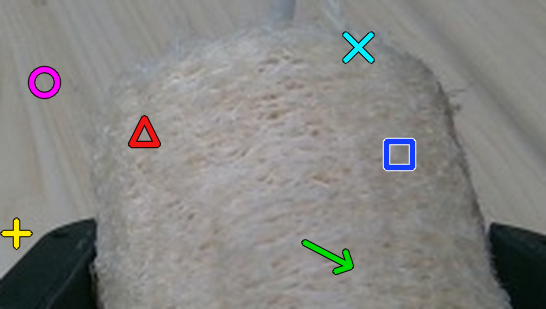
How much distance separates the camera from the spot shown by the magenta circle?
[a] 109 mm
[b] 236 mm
b
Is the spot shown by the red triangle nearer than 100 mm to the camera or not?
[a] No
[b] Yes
b
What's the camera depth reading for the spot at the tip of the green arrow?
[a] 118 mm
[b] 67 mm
b
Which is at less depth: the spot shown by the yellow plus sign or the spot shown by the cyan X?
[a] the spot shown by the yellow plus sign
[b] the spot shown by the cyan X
b
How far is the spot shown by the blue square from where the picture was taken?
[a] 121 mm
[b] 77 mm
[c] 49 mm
b
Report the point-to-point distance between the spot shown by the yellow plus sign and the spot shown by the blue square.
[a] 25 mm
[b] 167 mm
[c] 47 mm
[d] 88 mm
b
